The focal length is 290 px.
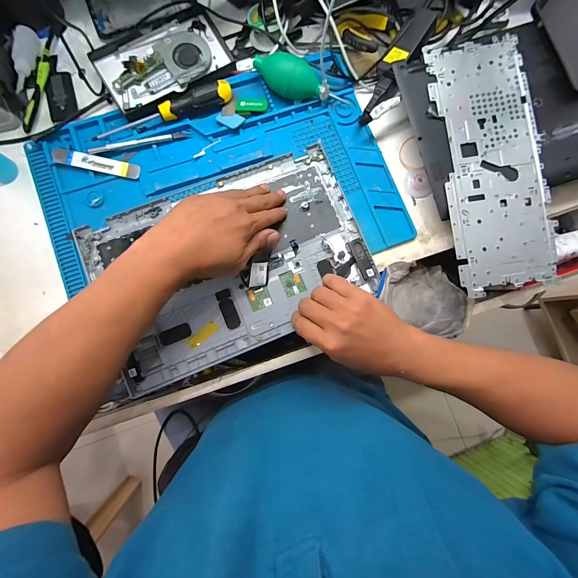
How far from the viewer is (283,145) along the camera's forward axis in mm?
423

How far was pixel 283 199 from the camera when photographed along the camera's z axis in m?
0.399

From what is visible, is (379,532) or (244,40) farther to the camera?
(244,40)

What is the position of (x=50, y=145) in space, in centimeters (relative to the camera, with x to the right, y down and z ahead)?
(-33.2, -20.0, 39.9)

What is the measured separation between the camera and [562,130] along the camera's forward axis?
15.33 inches

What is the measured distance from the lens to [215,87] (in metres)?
0.406

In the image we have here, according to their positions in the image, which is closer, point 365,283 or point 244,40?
point 365,283

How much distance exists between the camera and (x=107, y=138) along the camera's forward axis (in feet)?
1.313

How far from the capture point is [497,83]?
396 millimetres

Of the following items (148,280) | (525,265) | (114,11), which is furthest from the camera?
(114,11)

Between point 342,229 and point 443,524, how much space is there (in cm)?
32.5

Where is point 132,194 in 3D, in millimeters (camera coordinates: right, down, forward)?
(-218, -131, 399)

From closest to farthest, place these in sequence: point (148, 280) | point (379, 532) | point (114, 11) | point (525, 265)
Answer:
point (379, 532), point (148, 280), point (525, 265), point (114, 11)

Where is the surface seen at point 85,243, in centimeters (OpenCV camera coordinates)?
(-27.2, -6.1, 38.3)

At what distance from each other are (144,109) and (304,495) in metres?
0.499

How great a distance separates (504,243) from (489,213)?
4.4cm

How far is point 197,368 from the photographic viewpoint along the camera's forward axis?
14.70 inches

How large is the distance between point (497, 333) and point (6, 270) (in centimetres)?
166.4

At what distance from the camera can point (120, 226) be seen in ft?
1.282

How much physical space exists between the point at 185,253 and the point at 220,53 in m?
0.345

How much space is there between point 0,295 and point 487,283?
0.645 meters

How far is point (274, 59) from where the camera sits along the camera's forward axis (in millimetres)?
389
